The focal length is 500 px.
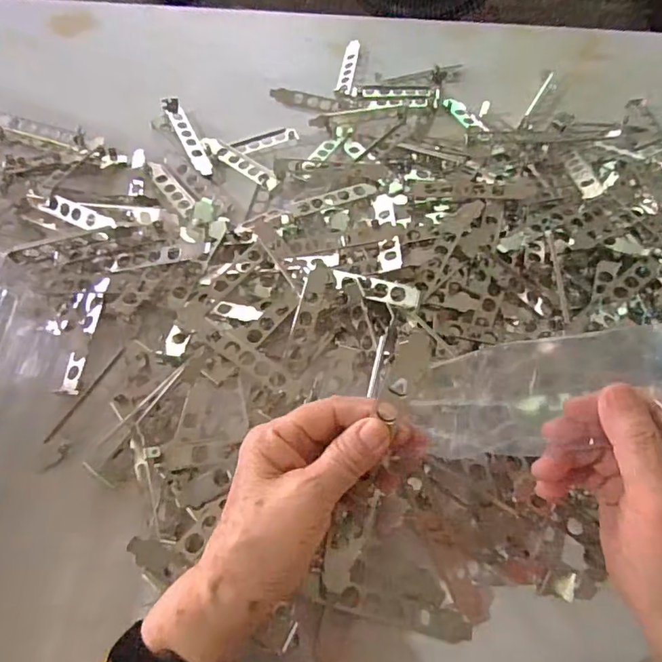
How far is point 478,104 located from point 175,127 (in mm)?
366

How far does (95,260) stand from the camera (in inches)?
18.55

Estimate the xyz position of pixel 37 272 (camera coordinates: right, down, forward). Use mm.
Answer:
(-271, -54, 465)

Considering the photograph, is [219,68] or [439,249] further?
[219,68]

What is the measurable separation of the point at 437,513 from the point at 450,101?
48.4cm

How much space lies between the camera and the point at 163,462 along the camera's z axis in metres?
0.379

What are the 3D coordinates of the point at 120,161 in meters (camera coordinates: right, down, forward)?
(-0.237, -0.190, 0.567)

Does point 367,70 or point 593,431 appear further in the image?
point 367,70

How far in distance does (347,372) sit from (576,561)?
0.721ft

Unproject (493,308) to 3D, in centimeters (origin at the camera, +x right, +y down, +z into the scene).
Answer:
(14.8, -2.0, 45.8)

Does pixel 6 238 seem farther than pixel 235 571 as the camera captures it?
Yes

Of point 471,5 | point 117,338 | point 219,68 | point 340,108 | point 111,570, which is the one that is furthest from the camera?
point 471,5

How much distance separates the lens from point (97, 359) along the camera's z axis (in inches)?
16.80

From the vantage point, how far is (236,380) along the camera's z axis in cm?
40.0

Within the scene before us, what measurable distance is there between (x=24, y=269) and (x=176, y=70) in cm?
38.8

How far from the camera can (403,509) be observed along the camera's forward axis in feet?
1.213

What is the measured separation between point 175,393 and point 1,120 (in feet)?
1.426

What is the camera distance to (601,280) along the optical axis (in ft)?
1.560

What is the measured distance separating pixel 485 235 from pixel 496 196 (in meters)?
0.056

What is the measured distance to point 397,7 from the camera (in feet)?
3.368

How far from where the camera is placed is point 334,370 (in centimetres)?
42.9

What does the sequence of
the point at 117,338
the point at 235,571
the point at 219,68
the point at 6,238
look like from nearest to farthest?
1. the point at 235,571
2. the point at 117,338
3. the point at 6,238
4. the point at 219,68

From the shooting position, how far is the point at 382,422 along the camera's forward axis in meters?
0.294
